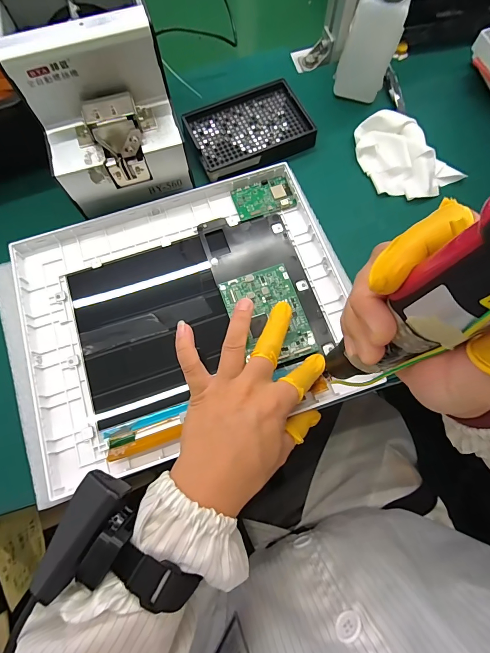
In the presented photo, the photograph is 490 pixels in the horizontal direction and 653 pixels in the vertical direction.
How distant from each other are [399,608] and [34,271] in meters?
0.427

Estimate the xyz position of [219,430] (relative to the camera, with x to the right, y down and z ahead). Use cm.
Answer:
(-1.9, 7.5, 24.3)

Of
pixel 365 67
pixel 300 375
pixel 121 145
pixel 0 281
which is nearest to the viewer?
pixel 300 375

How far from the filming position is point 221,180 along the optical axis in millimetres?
379

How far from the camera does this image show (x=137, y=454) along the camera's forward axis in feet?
0.992

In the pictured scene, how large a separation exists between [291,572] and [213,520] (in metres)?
0.139

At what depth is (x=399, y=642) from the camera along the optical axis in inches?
8.37

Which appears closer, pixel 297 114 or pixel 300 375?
pixel 300 375

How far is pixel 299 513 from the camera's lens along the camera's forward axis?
0.458 meters

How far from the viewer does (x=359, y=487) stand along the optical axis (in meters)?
0.450

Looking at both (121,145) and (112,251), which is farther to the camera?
(112,251)

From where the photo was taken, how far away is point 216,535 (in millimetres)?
221

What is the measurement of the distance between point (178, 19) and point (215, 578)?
583 mm

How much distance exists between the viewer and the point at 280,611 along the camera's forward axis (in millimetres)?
271

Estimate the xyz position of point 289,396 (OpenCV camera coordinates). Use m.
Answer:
(0.035, 0.054, 0.264)

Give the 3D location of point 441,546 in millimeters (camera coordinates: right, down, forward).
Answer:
(170, 191, 294)

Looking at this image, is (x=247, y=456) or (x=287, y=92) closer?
(x=247, y=456)

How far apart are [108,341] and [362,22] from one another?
0.915 metres

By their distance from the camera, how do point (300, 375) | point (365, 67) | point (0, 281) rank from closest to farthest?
point (300, 375)
point (0, 281)
point (365, 67)

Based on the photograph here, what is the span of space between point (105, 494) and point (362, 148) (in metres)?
0.429

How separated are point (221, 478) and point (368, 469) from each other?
1.032 ft

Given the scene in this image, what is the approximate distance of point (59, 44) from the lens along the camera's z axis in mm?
268

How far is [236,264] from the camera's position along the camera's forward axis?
13.84 inches
